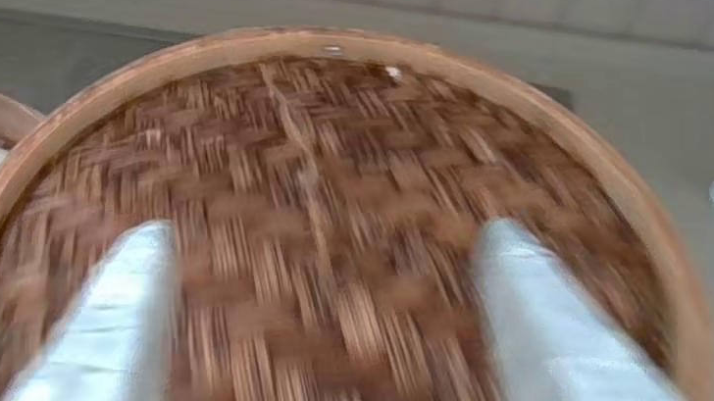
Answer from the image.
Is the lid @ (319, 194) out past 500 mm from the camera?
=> No.
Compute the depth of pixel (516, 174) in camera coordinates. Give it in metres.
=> 0.279 m.
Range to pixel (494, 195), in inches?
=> 10.5 in.
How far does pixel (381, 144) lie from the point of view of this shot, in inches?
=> 11.1 in.
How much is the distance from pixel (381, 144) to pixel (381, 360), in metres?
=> 0.105 m.
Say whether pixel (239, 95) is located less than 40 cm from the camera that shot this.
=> Yes.
